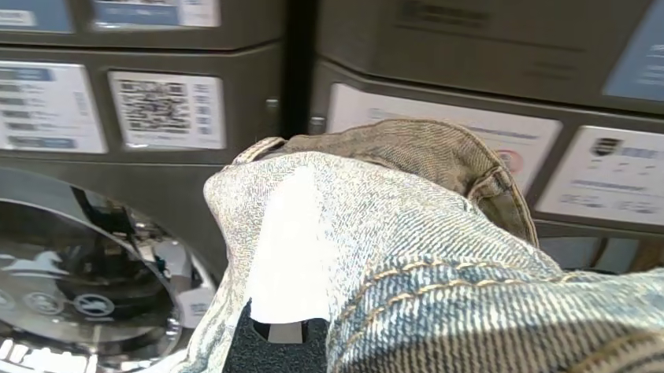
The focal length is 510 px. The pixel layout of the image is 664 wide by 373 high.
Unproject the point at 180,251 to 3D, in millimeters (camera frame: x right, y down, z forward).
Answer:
(-190, 81, 632)

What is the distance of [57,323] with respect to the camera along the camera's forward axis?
760 mm

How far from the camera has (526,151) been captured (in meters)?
0.463

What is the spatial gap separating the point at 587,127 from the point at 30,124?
50.0cm

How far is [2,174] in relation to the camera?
1.737ft

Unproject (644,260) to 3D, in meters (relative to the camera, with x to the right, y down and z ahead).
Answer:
(0.323, 0.078, 0.561)

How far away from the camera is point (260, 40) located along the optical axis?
44.7cm

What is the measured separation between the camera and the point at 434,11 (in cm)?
38.4

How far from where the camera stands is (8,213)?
59.1 cm

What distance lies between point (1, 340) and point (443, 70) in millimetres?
811

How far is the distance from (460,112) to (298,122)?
0.566 feet

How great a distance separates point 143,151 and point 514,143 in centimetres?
35.1

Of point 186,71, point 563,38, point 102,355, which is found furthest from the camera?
point 102,355

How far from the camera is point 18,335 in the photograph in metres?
0.792

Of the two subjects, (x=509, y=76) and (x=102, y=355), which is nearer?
(x=509, y=76)

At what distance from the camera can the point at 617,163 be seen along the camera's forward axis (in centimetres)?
46.6

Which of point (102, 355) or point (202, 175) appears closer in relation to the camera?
point (202, 175)
